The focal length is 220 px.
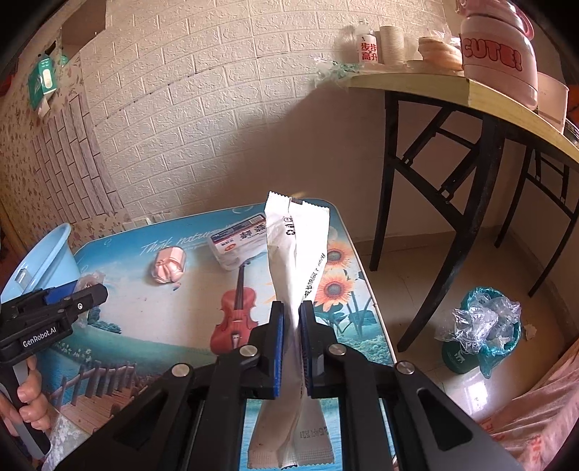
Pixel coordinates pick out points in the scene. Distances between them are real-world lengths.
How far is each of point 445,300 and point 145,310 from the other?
0.982m

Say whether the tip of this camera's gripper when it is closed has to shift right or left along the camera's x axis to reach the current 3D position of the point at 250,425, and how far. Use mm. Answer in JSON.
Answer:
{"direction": "left", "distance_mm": 29}

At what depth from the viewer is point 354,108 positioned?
1.930ft

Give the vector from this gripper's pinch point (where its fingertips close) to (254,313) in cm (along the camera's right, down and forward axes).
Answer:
(-3.3, 2.2, 6.3)

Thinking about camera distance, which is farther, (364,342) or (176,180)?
(176,180)

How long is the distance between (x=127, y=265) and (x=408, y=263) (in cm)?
103.3

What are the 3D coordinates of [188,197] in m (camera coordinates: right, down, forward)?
(-0.393, -0.200, 0.779)

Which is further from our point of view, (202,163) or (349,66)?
(202,163)

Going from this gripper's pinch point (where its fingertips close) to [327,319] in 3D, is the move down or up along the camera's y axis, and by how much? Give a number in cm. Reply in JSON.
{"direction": "down", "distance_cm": 2.3}

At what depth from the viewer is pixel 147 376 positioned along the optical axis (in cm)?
14.2

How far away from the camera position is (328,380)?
67 mm

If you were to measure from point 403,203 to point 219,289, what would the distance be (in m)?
0.851

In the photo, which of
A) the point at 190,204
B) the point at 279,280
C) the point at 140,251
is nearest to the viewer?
the point at 279,280

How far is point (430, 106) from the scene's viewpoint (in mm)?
494

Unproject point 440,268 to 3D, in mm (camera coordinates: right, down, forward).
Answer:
(709, 91, 868)

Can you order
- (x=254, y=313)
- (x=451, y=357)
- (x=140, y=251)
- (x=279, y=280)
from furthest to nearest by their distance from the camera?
(x=451, y=357)
(x=140, y=251)
(x=254, y=313)
(x=279, y=280)

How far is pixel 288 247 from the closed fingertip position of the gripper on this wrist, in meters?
0.037

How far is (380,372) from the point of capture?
0.069 m

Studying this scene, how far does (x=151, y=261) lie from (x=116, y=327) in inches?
4.47

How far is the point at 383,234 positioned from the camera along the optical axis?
799 millimetres

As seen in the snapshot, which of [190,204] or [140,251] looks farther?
[190,204]

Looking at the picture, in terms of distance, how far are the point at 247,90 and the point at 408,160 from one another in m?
0.514

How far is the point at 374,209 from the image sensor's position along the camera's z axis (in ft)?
2.765

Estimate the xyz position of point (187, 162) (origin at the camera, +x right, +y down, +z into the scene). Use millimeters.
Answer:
(-367, -307, 689)

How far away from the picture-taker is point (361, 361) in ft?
0.232

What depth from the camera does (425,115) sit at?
0.534 meters

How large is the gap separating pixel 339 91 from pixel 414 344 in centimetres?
88.4
